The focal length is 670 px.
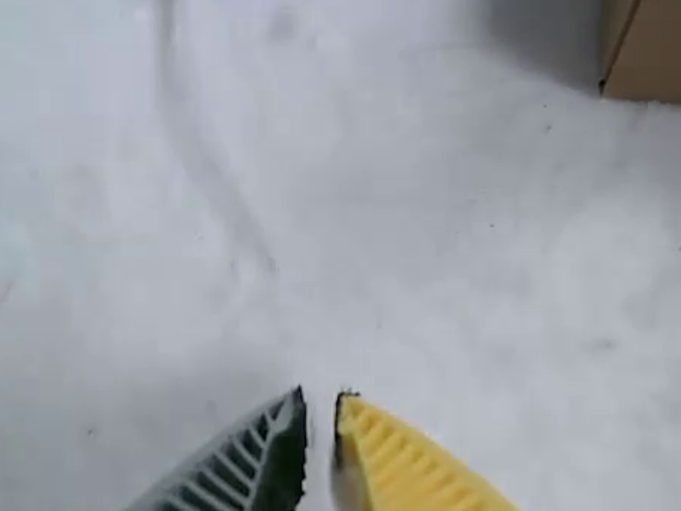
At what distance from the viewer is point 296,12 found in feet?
0.761

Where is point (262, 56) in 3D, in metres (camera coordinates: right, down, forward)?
(-0.026, -0.066, 0.227)

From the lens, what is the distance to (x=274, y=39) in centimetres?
22.9

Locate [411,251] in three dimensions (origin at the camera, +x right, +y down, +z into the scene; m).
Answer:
(0.021, -0.001, 0.202)

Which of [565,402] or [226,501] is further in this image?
[565,402]

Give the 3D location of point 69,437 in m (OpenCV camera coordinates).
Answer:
(-0.077, 0.052, 0.191)

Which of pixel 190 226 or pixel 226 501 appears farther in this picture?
pixel 190 226

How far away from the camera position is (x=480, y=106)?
215 millimetres

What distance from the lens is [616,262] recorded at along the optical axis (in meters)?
0.196

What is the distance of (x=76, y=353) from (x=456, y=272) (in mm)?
114

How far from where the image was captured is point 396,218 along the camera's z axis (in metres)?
0.205

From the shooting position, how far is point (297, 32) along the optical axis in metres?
0.229

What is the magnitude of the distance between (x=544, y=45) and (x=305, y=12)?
8.0 centimetres

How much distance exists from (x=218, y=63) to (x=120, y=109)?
0.036 metres

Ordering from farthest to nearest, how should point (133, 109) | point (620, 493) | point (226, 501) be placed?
point (133, 109), point (620, 493), point (226, 501)

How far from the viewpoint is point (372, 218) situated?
0.206 meters

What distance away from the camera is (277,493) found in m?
0.110

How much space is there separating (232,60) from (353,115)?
4.6 centimetres

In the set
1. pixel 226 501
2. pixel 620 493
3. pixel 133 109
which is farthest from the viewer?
pixel 133 109

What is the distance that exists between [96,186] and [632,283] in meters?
0.165

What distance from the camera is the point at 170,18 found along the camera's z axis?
232 mm

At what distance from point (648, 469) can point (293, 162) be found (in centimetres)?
13.5

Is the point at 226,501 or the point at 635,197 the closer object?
the point at 226,501
